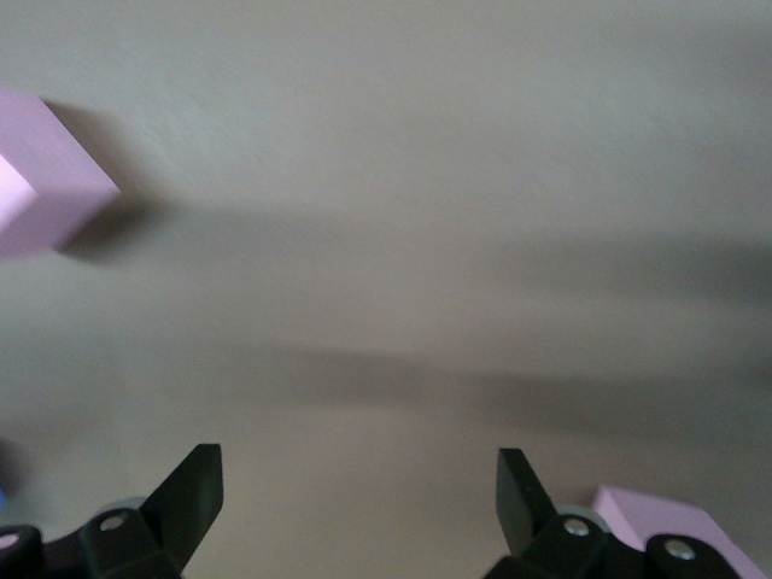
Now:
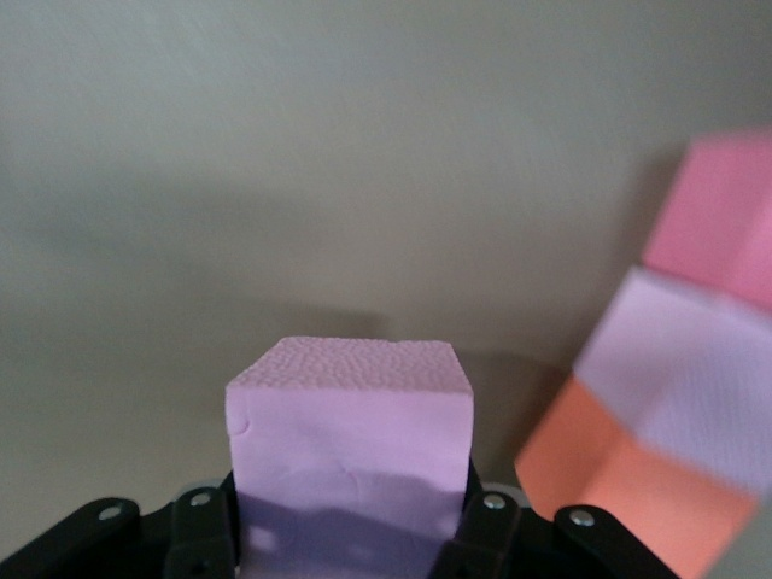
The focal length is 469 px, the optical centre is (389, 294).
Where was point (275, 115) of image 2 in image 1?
[301, 430]
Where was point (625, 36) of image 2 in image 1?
[543, 330]
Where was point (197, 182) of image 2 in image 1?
[257, 482]
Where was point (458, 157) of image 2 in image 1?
[440, 433]
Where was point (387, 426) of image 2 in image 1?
out of view
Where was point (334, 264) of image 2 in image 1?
[368, 519]
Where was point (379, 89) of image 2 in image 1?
[370, 401]
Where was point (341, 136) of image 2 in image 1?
[351, 435]
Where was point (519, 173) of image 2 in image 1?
[488, 435]
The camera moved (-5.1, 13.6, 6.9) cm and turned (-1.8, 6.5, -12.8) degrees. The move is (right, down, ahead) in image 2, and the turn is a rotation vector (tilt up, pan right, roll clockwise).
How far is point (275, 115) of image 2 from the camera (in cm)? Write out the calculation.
Match in image 1: (301, 430)
Lens distortion: small
Without the rotation = (301, 430) rotated by (1.8, -6.5, 12.8) degrees = (218, 389)
Disparity in y = 389 - 115 = 274 px
Pixels from centre = 389 - 294 = 95 px
Depth = (focal length * move down - pixels from centre * move ahead) / disparity = (469 * 13.6 - 95 * 6.9) / 274 = (6378.4 - 655.5) / 274 = 5722.9 / 274 = 20.9 cm
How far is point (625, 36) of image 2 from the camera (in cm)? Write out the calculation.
Match in image 1: (543, 330)
Lens distortion: small
Without the rotation = (543, 330) rotated by (1.8, -6.5, 12.8) degrees = (476, 341)
Disparity in y = 341 - 36 = 305 px
Pixels from centre = 341 - 294 = 47 px
Depth = (focal length * move down - pixels from centre * move ahead) / disparity = (469 * 13.6 - 47 * 6.9) / 305 = (6378.4 - 324.3) / 305 = 6054.1 / 305 = 19.8 cm
